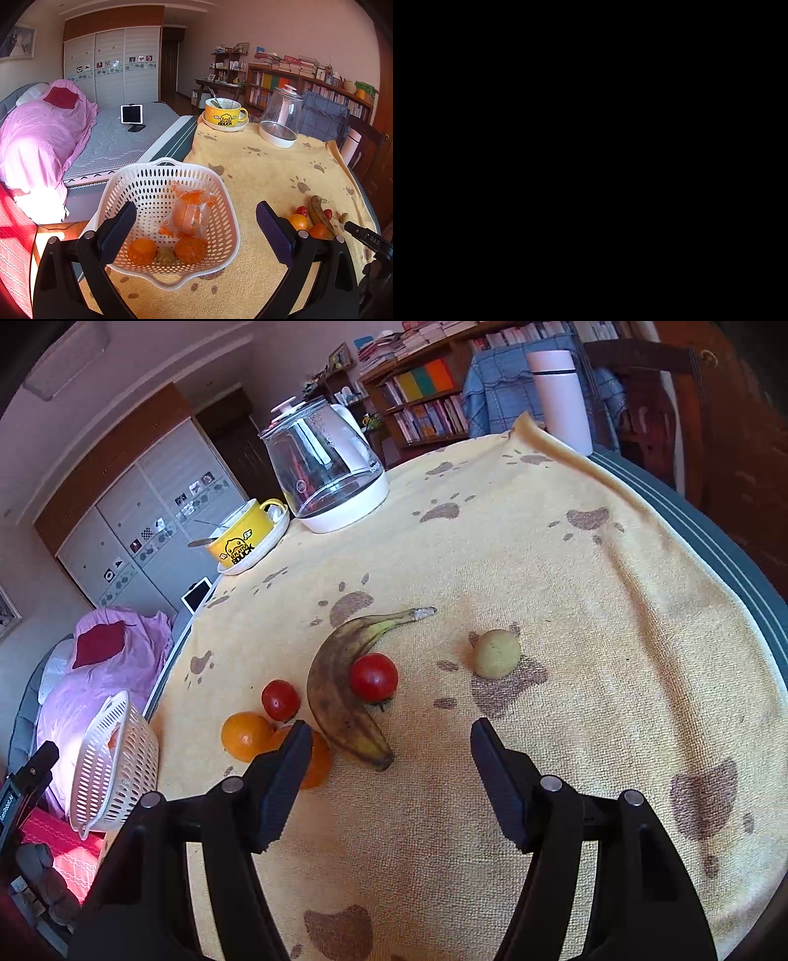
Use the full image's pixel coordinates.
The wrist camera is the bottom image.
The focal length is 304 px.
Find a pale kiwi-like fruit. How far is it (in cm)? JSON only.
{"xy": [496, 652], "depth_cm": 15.1}
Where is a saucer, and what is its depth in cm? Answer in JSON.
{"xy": [266, 547], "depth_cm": 46.6}
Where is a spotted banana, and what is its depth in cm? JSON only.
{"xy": [345, 685], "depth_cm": 18.1}
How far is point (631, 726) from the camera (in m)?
0.108
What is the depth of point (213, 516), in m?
2.851
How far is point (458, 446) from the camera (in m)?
0.410
